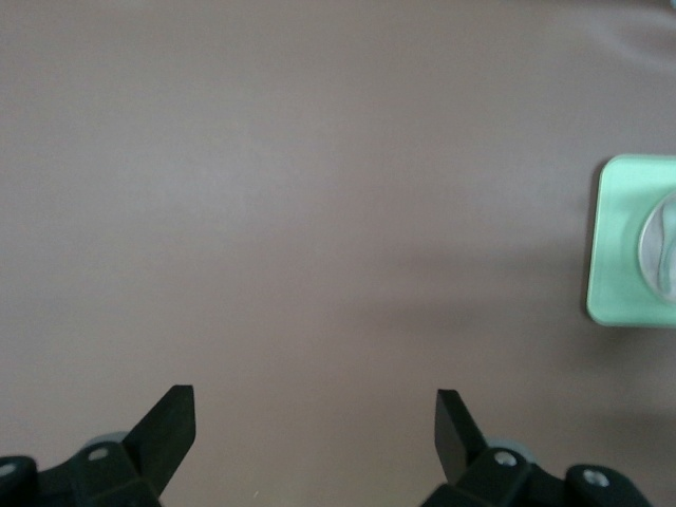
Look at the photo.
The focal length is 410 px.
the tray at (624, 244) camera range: 65 cm
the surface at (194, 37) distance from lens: 62 cm
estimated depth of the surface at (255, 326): 66 cm
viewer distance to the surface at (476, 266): 66 cm
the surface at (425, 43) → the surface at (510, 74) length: 14 cm
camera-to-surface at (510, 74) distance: 63 cm
